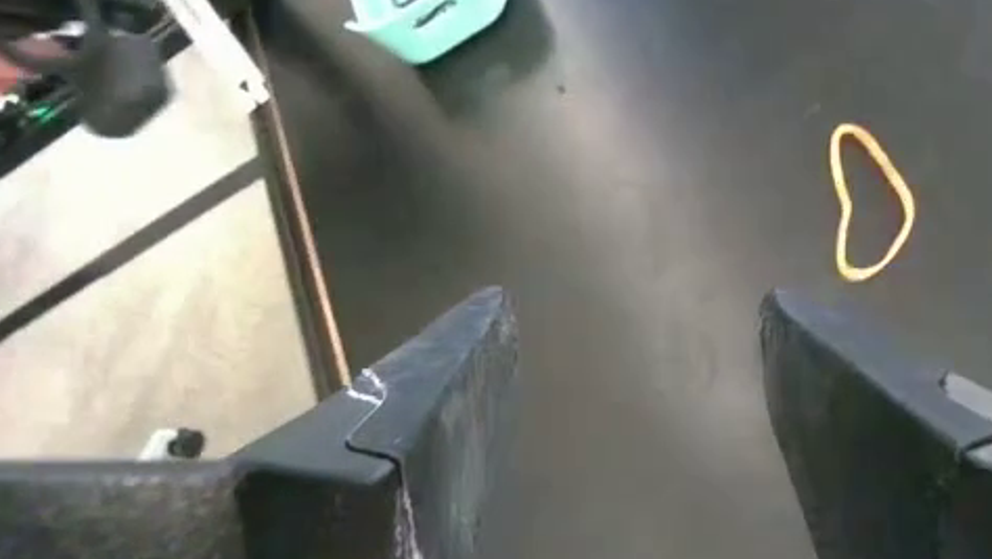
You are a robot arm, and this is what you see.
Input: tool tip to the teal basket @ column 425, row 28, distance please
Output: The teal basket @ column 425, row 28 sits 36.3 cm from the gripper's fingertips.
